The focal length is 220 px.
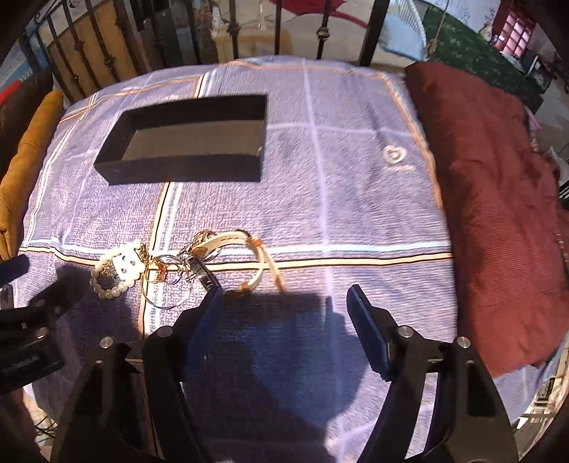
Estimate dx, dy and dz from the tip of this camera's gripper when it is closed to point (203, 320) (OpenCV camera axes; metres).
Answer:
(-0.036, 0.003, -0.043)

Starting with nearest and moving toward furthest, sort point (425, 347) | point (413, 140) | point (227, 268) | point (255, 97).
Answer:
point (425, 347), point (227, 268), point (255, 97), point (413, 140)

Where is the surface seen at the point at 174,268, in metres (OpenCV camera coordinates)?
(-0.100, 0.035, 0.181)

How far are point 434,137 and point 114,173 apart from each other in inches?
15.88

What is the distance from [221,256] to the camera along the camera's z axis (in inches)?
7.37

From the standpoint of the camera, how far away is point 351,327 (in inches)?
6.26

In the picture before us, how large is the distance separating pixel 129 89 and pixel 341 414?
574 mm

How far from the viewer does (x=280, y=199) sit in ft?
0.687

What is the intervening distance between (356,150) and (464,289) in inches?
7.72

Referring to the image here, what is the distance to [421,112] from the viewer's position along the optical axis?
0.251m

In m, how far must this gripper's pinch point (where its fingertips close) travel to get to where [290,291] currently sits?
0.046

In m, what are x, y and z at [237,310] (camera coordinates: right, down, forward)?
(-0.037, 0.065, 0.167)

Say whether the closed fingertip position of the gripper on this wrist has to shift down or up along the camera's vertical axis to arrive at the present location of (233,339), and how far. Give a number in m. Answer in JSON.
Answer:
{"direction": "down", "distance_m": 0.050}

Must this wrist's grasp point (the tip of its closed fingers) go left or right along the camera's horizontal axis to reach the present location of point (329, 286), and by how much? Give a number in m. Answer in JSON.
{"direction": "right", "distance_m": 0.037}

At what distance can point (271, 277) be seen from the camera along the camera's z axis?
17.9 cm

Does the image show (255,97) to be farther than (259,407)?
Yes

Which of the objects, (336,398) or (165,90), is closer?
(336,398)

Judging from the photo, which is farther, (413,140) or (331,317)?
(413,140)

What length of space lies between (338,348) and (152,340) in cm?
13.7

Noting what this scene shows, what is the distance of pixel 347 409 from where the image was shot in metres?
0.129

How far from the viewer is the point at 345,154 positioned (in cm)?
23.4

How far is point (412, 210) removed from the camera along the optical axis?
20.5 cm

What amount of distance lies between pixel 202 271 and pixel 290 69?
1.100 ft

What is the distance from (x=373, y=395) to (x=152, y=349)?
171 mm

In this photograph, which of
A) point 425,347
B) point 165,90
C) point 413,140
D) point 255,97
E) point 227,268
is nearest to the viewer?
point 425,347

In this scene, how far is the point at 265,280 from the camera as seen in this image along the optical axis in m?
0.178

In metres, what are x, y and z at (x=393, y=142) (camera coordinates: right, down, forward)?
(0.140, -0.110, 0.235)
